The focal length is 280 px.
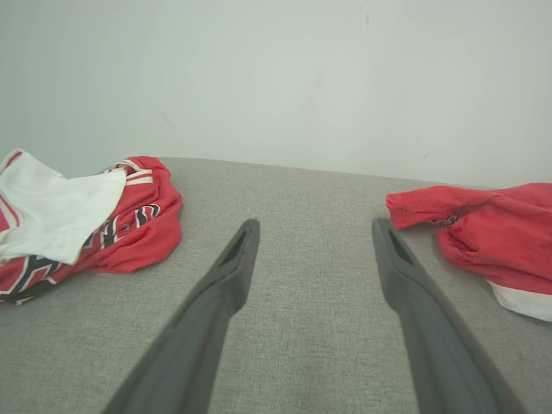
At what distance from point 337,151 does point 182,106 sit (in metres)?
0.355

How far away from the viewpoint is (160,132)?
673mm

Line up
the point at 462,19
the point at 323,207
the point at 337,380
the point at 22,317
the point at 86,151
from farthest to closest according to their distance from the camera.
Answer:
1. the point at 86,151
2. the point at 462,19
3. the point at 323,207
4. the point at 22,317
5. the point at 337,380

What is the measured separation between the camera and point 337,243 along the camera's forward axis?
0.287 meters

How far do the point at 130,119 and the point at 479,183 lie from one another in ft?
2.726

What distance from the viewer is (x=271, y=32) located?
1.800 feet

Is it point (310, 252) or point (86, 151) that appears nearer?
point (310, 252)

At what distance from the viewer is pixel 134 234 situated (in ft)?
0.853

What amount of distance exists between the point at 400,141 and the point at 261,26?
372 millimetres

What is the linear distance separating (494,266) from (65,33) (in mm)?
829

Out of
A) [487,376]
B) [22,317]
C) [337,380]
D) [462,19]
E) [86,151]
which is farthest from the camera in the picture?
[86,151]

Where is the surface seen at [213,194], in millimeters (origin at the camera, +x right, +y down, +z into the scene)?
(-80, -17, 378)

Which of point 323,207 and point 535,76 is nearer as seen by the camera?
point 323,207

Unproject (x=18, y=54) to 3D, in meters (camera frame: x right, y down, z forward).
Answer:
(-0.538, -0.321, 0.633)

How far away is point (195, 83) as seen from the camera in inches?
24.13

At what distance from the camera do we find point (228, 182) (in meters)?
0.412

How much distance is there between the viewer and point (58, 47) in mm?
617

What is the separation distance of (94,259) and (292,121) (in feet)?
1.568

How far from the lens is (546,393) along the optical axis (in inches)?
6.17

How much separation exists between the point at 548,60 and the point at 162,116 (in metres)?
0.821

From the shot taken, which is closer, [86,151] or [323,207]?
[323,207]

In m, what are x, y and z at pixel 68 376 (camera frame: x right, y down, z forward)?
(-0.133, 0.110, 0.185)

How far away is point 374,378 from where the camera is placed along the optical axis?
17.5 cm
